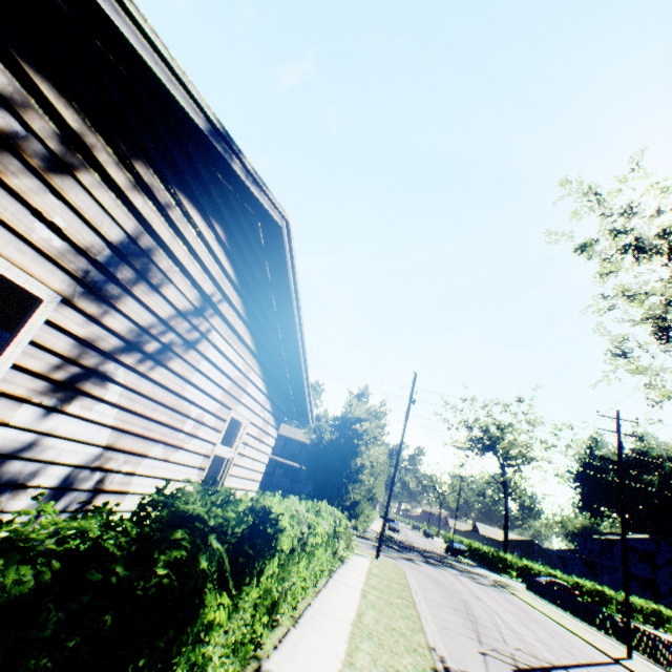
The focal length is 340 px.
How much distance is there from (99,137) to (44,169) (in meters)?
0.64

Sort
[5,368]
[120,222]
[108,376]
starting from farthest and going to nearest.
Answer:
1. [108,376]
2. [120,222]
3. [5,368]

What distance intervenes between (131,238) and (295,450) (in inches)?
1941

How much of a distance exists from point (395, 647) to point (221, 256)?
30.2 feet

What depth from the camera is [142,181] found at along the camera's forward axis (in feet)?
12.1

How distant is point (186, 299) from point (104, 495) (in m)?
2.63

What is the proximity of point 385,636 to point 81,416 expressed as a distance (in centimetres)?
874

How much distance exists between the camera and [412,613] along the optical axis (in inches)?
425

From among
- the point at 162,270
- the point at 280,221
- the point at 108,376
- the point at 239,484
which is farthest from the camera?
the point at 239,484

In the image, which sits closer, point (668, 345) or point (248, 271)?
point (248, 271)

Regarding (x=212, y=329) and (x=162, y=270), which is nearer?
(x=162, y=270)

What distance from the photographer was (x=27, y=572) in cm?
157

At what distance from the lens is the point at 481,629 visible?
12180 millimetres

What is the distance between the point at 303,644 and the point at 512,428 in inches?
1931

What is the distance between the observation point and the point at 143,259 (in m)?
3.91

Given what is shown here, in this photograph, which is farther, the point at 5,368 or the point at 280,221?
the point at 280,221

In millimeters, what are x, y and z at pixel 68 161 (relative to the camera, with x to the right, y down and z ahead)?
(-2346, -1535, 2949)

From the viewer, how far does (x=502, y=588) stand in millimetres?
27141

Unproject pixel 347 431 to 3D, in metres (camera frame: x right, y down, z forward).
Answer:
(0.45, 3.88, 13.70)

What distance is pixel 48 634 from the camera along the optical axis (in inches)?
62.2

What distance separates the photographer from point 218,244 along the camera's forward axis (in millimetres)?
5180

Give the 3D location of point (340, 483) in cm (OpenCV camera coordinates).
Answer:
(18, 561, 1278)

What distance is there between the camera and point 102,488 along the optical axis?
4.03 meters
